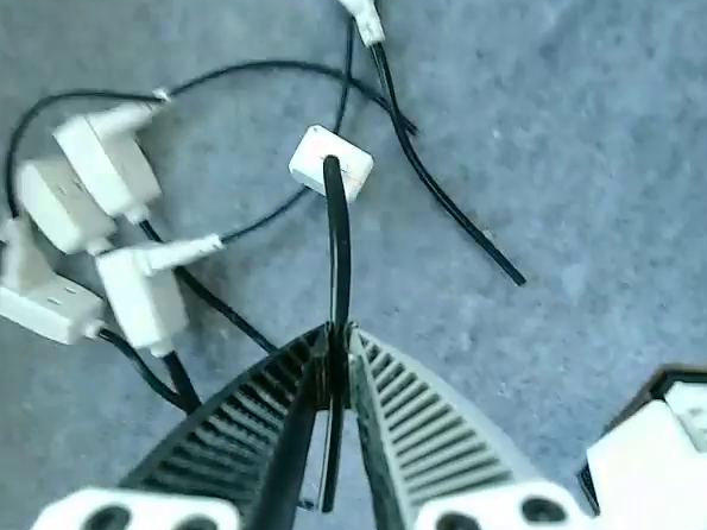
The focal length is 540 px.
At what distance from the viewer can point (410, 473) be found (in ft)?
0.284

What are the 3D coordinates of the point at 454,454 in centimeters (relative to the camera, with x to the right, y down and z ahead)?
(1.7, 3.1, 8.9)

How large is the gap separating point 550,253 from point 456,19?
0.358ft

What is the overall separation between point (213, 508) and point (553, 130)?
20.7 centimetres

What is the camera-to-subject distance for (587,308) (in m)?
0.241

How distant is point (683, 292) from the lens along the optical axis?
0.751 ft

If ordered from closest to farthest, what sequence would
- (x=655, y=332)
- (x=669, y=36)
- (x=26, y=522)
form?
(x=669, y=36) → (x=655, y=332) → (x=26, y=522)

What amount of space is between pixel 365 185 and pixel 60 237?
0.512 feet

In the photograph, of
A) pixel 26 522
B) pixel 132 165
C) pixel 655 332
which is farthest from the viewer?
pixel 26 522

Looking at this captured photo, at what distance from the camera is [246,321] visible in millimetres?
289

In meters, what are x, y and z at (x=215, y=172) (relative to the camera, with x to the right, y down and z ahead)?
(-0.070, -0.047, 0.274)

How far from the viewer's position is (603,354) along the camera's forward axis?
0.243 m

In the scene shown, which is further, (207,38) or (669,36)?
(207,38)

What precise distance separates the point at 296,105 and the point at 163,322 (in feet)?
0.406

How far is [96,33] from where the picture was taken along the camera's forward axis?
0.900 ft

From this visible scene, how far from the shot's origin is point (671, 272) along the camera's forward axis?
22.8 centimetres

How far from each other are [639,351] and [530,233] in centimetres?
7.1

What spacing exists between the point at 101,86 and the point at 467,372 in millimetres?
236

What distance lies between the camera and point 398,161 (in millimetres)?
248

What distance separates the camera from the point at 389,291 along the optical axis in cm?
26.4

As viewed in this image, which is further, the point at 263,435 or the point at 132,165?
the point at 132,165

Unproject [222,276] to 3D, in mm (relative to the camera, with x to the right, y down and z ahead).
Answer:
(-69, 6, 286)

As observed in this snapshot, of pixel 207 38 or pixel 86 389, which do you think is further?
pixel 86 389
